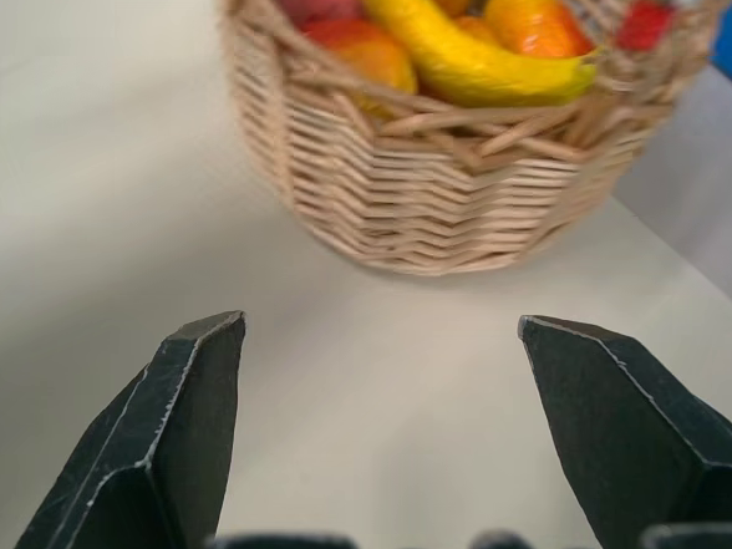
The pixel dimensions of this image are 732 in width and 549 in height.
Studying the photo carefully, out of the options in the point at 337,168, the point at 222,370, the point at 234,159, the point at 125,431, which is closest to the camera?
the point at 125,431

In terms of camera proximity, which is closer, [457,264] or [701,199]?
[457,264]

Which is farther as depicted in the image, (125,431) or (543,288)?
(543,288)

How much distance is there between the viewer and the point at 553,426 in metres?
0.093

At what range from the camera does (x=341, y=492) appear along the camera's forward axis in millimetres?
180

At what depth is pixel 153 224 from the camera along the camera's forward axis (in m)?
0.217

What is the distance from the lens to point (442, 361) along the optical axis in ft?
0.699

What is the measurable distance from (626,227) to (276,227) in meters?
0.187

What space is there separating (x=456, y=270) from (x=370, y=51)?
9.8 cm

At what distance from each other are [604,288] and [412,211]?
126 millimetres

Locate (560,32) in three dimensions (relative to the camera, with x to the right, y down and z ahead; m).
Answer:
(0.092, -0.114, 0.234)

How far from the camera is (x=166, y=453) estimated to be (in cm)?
6.0

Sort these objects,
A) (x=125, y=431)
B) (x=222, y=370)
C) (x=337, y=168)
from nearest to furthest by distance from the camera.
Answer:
(x=125, y=431)
(x=222, y=370)
(x=337, y=168)

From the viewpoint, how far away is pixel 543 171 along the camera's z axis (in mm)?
164

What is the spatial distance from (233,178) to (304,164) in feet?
0.203

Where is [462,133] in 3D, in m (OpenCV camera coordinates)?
(0.030, -0.043, 0.152)

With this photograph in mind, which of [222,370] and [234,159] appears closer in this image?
[222,370]

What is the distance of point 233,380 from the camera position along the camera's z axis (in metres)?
0.091

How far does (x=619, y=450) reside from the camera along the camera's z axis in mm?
72

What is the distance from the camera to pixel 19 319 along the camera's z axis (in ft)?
0.615

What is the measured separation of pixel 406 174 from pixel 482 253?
6.2 centimetres

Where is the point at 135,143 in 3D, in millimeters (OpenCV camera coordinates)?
(-111, -63, 232)
